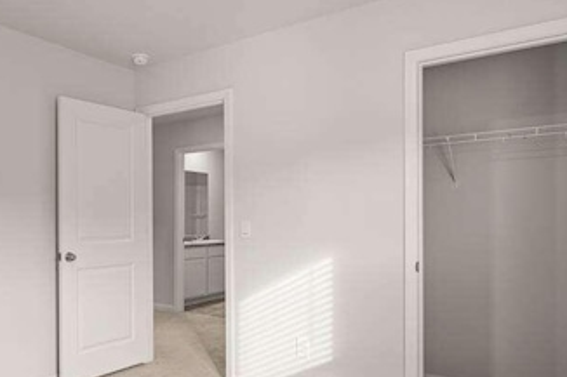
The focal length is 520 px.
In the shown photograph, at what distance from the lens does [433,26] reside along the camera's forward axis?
3015 millimetres

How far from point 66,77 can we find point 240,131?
4.31ft

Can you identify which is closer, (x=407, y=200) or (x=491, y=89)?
(x=407, y=200)

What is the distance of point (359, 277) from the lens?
311cm

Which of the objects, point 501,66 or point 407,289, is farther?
point 501,66

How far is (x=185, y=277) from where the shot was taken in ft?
21.5

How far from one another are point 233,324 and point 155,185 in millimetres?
3406

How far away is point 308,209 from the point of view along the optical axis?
3285 mm

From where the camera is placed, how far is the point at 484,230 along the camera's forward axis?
3.70m

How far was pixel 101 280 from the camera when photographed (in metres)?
3.59

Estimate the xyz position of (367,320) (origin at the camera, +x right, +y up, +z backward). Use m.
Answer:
(0.46, -0.77, -3.07)

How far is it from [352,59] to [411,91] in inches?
16.1

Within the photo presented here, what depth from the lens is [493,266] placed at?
366 centimetres

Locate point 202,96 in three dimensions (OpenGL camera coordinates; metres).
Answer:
(-0.60, 0.66, -3.74)

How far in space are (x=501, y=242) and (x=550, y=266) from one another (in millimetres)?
293

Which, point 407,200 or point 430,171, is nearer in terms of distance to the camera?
point 407,200

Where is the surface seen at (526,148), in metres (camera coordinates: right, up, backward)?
(1.46, 0.23, -3.59)

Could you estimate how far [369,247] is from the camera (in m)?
3.09

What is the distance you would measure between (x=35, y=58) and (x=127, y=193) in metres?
1.17

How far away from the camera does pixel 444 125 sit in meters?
3.85

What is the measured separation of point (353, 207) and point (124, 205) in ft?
5.73
